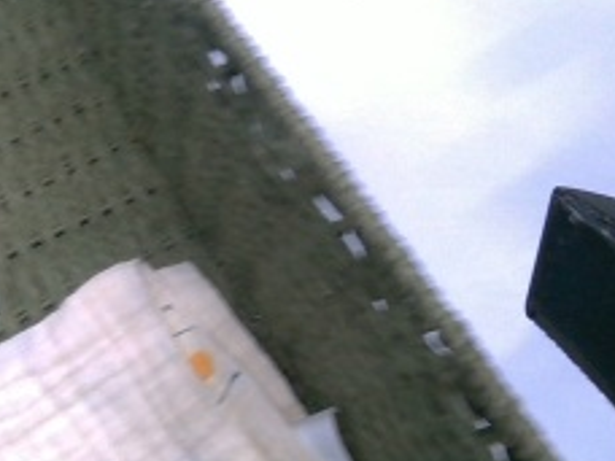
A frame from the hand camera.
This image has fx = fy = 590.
the spot at (171, 60) z-depth - 18.1 centimeters.
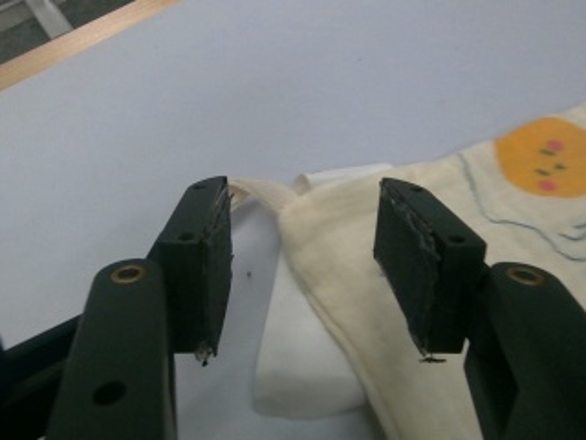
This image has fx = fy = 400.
the spot at (449, 345) z-depth - 8.3 centimeters.
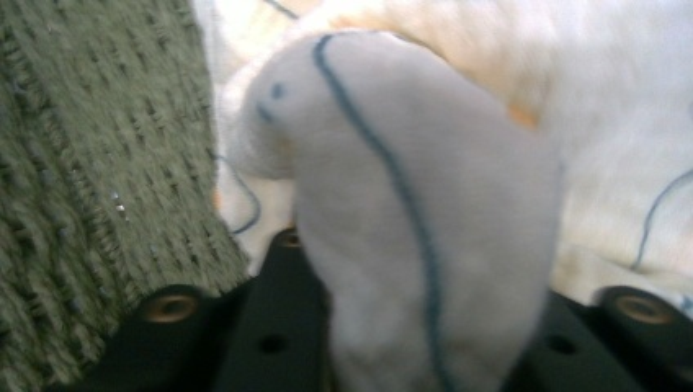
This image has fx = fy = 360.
the spot at (149, 340) z-depth - 5.6 centimeters.
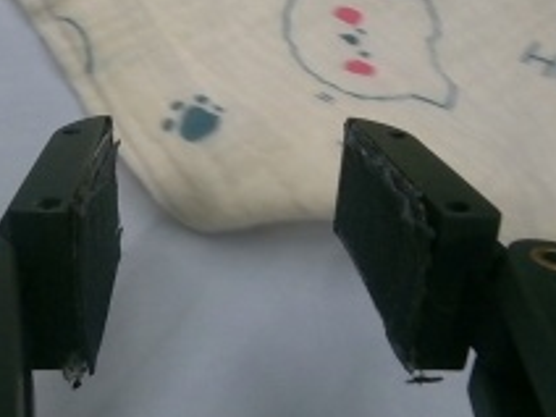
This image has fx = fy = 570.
the spot at (426, 221) z-depth - 8.3 centimeters.
